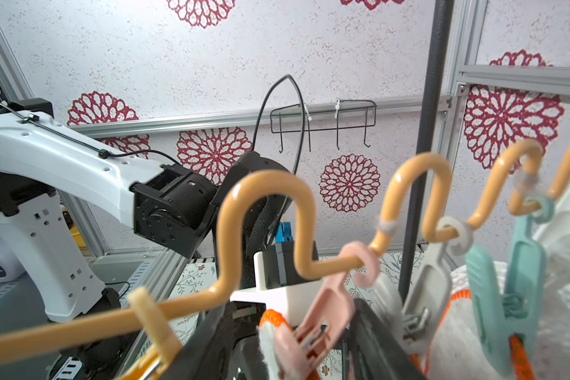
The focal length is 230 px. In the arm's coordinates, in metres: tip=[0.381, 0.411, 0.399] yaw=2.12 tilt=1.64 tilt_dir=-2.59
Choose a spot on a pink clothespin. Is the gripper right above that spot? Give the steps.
Pink clothespin: pixel (304, 347)
Where the gripper would land: (294, 342)
Error right in the picture: about 0.004 m
Error up in the picture: about -0.001 m
Picture right, in the arm's axes = (cos(yaw), sin(yaw)) = (cos(2.12), sin(2.12)) = (-0.522, 0.853)
Picture up, in the arm's axes = (-sin(yaw), cos(yaw)) = (-0.853, -0.522)
Move = error right * picture right + error up * picture up = 0.004 * (-0.522, 0.853) + (-0.001) * (-0.853, -0.522) = (-0.001, 0.004) m
Target = tip + move = (0.381, 0.411) + (-0.001, 0.004) = (0.380, 0.415) m
Distance to move = sqrt((-0.001)^2 + 0.004^2) = 0.004 m
Lined up (within 0.02 m)? 0.004 < 0.02, so yes
